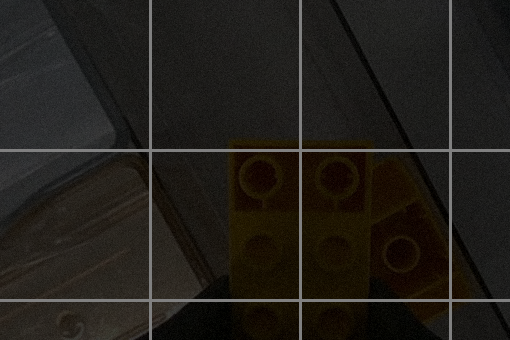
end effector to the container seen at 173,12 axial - 13.6 cm
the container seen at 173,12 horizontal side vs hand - Left
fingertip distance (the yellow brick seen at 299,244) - 2.3 cm
